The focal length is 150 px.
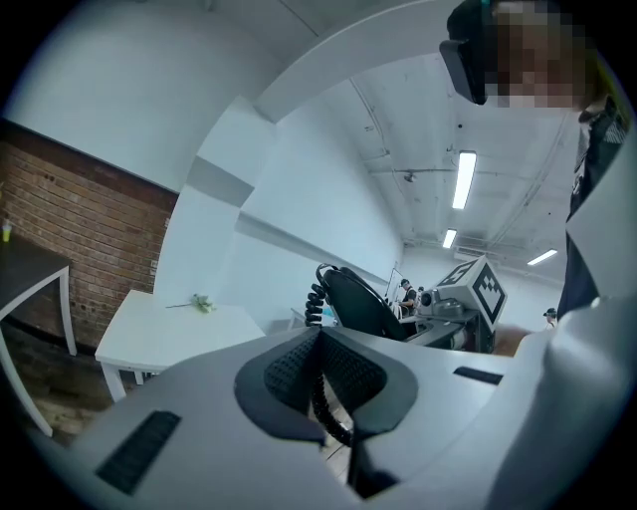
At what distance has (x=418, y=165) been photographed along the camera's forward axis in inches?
79.69

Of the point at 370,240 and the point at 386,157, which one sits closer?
the point at 386,157

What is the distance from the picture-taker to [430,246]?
14.659 ft

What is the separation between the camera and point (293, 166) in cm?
129.2

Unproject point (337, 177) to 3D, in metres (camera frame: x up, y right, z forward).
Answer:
(0.973, 0.254, 1.798)

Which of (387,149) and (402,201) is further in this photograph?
(402,201)

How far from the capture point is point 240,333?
2.420 feet

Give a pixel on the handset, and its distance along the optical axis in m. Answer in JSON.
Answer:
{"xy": [357, 305], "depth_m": 0.144}

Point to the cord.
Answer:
(327, 419)

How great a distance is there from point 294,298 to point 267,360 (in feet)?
5.950

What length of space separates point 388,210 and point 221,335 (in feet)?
12.429

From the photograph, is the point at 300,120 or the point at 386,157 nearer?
the point at 300,120

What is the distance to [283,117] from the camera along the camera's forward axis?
82.9cm

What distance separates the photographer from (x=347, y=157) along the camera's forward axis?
189.6cm

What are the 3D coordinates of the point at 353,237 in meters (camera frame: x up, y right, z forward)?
(0.250, 0.553, 2.283)

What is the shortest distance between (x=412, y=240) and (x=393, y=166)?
331.5 cm

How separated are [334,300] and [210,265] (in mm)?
1059

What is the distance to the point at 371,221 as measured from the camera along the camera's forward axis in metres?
2.702

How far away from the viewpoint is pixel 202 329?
2.004ft
